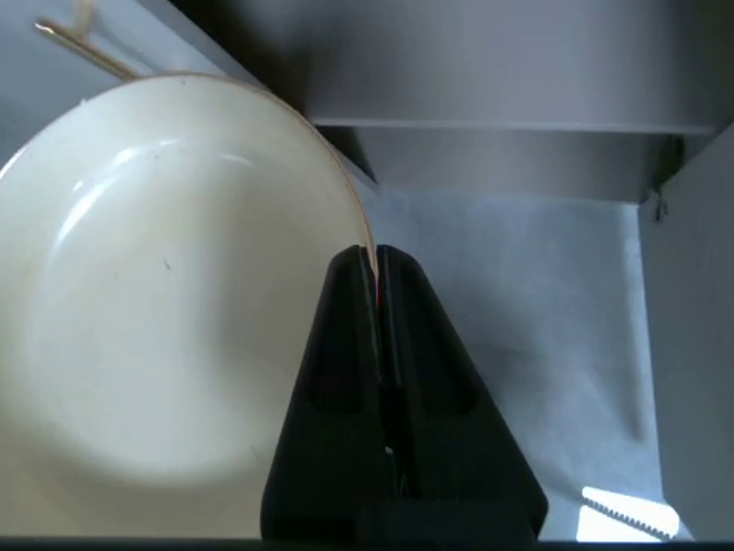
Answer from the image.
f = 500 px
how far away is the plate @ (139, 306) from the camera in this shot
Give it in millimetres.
approximately 174 millimetres

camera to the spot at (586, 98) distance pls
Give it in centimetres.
approximately 49.5 centimetres

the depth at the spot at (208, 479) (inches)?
approximately 6.2 inches

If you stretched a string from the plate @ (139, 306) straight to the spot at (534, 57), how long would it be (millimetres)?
approximately 479 millimetres

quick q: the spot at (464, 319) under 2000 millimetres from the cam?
yes

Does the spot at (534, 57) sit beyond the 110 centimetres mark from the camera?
no

